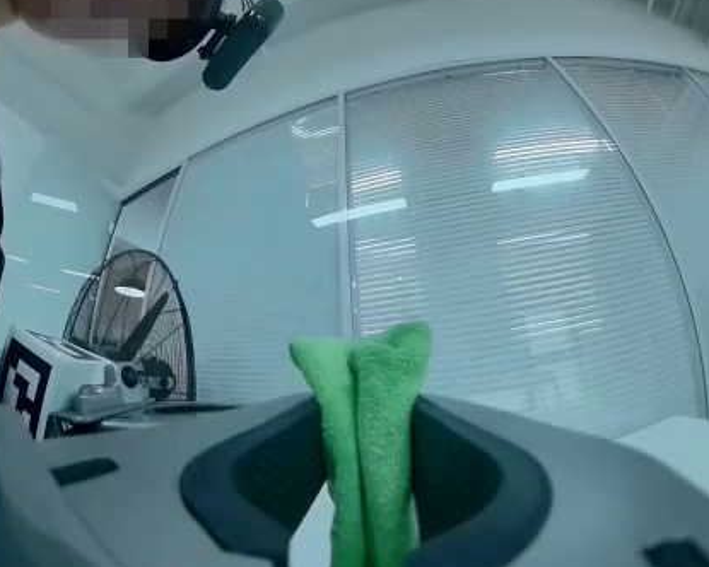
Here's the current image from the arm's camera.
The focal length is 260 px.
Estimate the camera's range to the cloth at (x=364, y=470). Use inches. About 3.3 inches from the camera.
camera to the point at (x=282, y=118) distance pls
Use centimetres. I'd say 118.2 centimetres.
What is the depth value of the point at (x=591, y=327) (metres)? That's 0.543 metres.
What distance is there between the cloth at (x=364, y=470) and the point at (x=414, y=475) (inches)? Roughly 0.8 inches.
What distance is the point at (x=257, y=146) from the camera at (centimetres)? The depth is 118.1 centimetres.
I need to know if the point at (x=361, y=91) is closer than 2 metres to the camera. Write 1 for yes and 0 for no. 1
